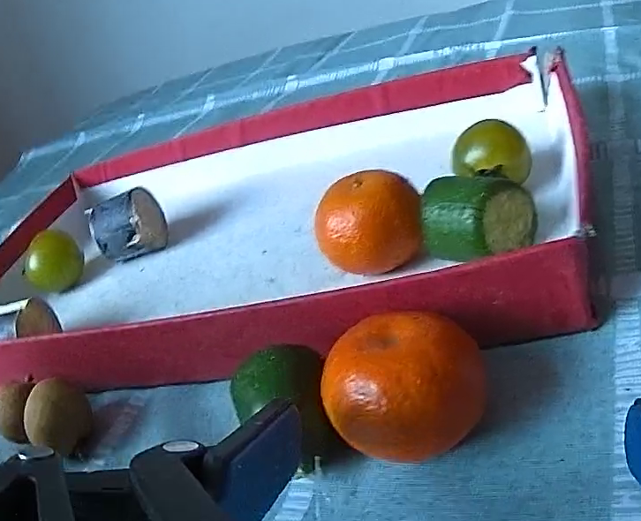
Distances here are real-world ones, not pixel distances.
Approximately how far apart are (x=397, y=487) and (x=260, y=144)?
0.834 feet

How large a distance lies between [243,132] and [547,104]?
0.569 ft

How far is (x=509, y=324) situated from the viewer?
190 mm

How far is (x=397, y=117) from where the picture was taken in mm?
352

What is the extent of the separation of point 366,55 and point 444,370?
1.527 feet

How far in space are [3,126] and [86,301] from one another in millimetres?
846

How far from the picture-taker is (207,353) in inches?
8.77

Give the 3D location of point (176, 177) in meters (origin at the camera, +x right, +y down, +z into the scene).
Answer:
(-0.090, -0.050, 0.401)

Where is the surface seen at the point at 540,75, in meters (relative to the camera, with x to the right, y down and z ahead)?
(0.112, -0.097, 0.320)

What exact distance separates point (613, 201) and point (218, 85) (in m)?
0.515

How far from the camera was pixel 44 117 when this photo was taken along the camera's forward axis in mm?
1000

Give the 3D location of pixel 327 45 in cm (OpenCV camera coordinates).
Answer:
(0.1, -21.9, 65.3)

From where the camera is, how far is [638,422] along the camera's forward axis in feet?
0.375

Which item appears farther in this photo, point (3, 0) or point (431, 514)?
point (3, 0)

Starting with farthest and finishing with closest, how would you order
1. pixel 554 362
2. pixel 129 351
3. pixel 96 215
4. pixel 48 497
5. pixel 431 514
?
1. pixel 96 215
2. pixel 129 351
3. pixel 554 362
4. pixel 431 514
5. pixel 48 497

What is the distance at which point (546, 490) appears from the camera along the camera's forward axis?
0.147 m

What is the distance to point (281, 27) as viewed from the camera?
2.926 feet

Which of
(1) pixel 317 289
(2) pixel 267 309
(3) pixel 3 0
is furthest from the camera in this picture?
(3) pixel 3 0

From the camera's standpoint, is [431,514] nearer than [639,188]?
Yes

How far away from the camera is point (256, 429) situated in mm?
116

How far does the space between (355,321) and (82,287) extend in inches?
7.89

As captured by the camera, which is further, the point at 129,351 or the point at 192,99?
the point at 192,99

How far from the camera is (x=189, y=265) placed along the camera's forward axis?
0.317 m
